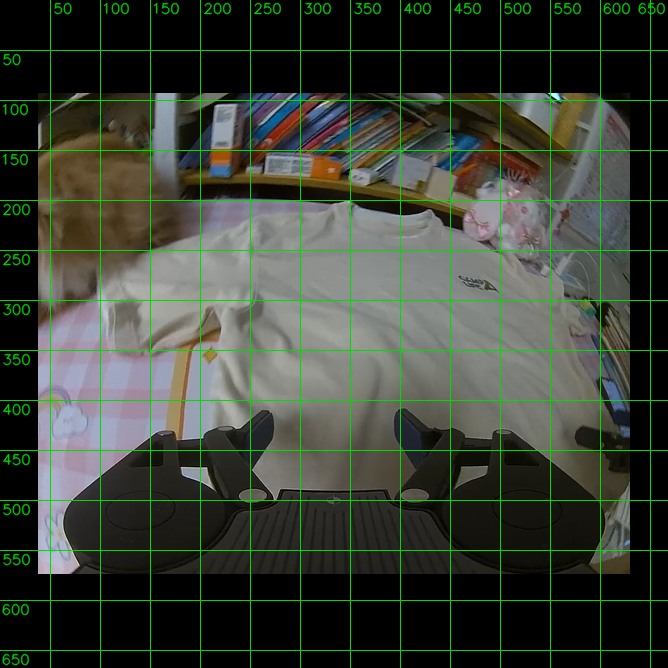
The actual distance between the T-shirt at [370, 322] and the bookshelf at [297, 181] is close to 35.3 cm.
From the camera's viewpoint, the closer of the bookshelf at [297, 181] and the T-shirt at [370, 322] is the T-shirt.
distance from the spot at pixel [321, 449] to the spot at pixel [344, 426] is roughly 2.4 cm
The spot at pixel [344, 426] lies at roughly 19.1 cm from the camera.
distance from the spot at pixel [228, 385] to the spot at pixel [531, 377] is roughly 31.6 cm
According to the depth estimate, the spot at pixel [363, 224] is 41.6 cm from the camera.
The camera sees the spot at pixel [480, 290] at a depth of 36.1 cm.
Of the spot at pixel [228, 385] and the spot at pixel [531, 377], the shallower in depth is the spot at pixel [228, 385].
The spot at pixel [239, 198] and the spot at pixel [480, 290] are 46.8 cm apart.
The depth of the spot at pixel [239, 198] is 46.7 cm.
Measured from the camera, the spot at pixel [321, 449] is 17.7 cm away.
